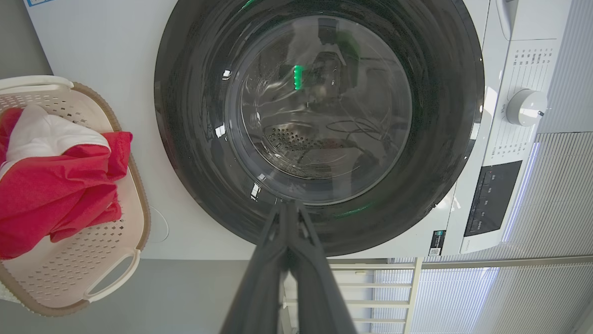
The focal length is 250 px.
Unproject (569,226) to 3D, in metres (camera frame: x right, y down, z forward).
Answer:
(1.298, 0.284, 1.105)

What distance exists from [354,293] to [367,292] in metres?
0.082

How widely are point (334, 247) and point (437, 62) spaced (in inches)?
12.46

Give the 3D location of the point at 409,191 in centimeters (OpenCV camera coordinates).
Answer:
(17.4, 3.8, 37.9)

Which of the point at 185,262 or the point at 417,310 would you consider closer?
the point at 185,262

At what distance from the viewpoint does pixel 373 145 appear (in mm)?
388

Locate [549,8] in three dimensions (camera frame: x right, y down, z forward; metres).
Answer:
(0.326, -0.204, 0.292)

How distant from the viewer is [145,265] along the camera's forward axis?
589 mm

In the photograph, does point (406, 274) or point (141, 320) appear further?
point (406, 274)

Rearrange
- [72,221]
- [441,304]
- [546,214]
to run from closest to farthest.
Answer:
[72,221] < [546,214] < [441,304]

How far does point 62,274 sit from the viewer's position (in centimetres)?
34.2

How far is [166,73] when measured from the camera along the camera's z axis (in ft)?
1.091

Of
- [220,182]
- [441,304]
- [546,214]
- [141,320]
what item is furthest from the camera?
[441,304]

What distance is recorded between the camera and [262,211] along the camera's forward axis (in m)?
0.423

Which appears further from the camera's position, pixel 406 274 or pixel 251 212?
pixel 406 274

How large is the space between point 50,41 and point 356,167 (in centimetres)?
53.2

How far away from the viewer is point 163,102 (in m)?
0.352

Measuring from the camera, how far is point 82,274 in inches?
13.75

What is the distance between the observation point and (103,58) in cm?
36.6

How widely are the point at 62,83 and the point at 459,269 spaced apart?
168.7cm

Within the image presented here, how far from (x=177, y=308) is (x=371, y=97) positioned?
765 mm

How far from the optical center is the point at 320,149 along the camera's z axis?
411 millimetres

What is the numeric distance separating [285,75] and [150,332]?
0.674m
